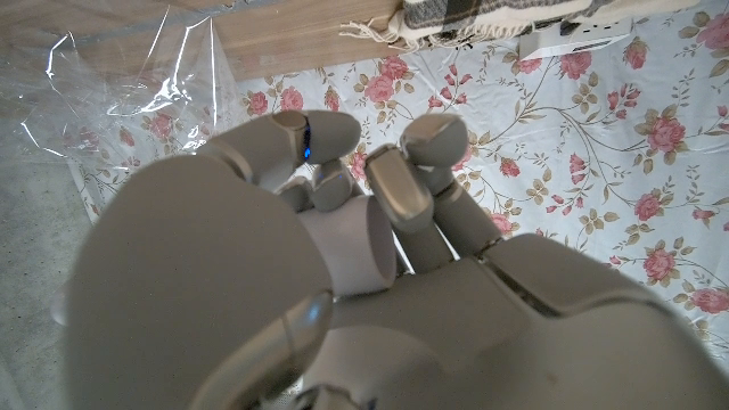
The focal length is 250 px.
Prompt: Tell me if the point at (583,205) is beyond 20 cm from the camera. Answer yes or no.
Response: Yes

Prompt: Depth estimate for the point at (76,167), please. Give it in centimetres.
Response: Roughly 74.3 cm from the viewpoint.

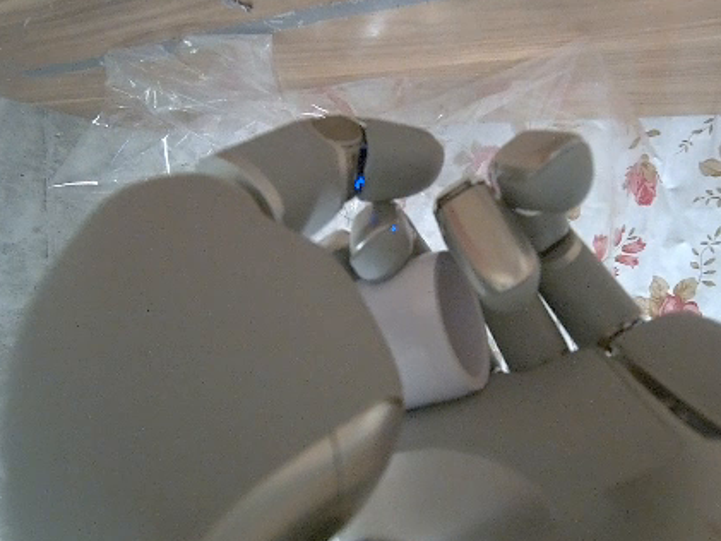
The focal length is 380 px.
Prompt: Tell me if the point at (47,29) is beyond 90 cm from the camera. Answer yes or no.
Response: No

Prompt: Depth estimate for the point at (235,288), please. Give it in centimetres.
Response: Roughly 5.3 cm from the viewpoint.

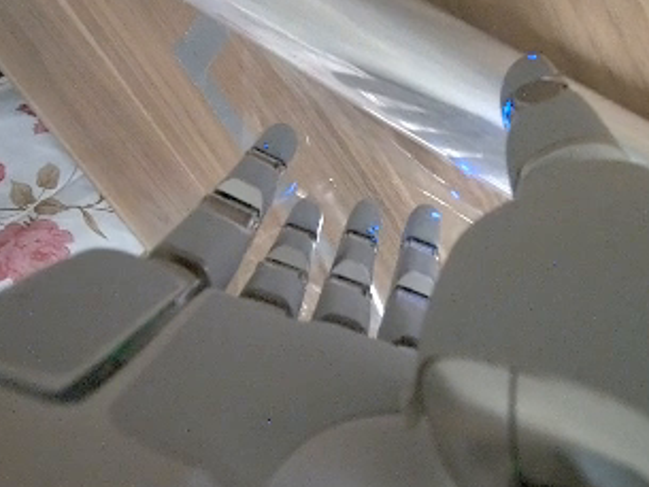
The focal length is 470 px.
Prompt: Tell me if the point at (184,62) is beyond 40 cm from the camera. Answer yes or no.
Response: No

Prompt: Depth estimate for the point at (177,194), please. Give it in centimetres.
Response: Roughly 39.9 cm from the viewpoint.

